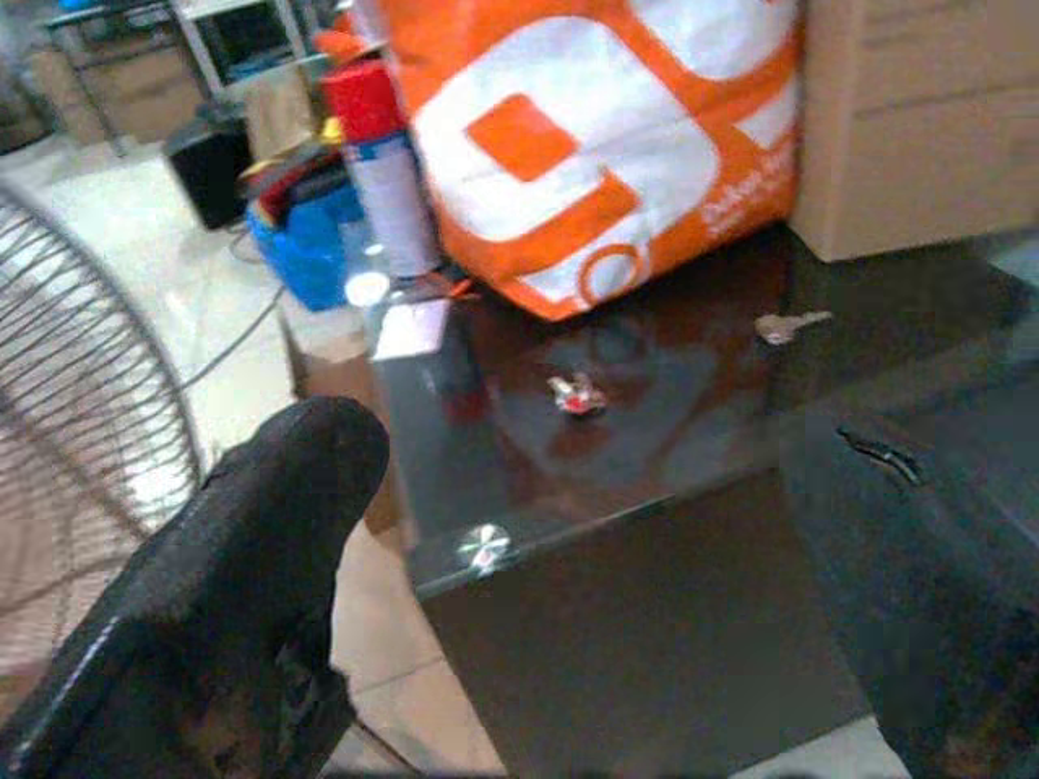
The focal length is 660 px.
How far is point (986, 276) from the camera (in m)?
0.48
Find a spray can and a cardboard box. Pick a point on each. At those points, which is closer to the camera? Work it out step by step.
Spray can: pixel (359, 90), depth: about 52.3 cm
Cardboard box: pixel (921, 88), depth: about 43.9 cm
Comparison: 43.9 < 52.3
Closer: cardboard box
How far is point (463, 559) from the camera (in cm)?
39.8
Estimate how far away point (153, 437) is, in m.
0.41
